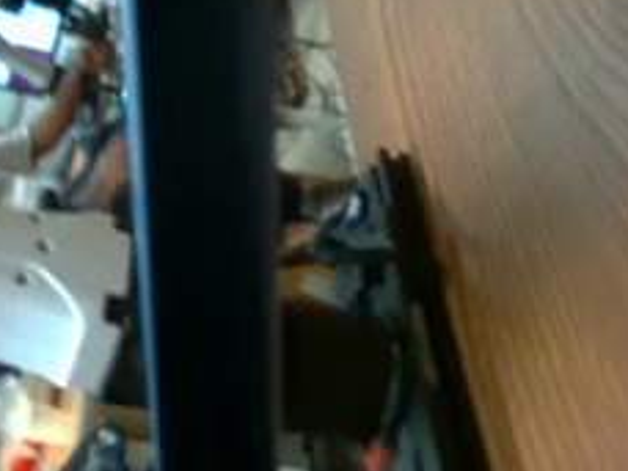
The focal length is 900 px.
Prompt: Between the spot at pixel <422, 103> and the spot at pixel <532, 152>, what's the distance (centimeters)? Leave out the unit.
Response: 13.6

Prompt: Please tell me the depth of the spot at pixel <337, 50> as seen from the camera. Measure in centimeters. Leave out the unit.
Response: 71.7

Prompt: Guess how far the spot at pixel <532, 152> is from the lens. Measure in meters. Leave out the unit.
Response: 0.425

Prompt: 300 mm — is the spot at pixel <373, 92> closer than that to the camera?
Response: No.

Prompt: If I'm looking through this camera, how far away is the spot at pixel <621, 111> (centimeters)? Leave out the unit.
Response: 37.0

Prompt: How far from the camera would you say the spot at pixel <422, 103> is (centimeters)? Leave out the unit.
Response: 54.9

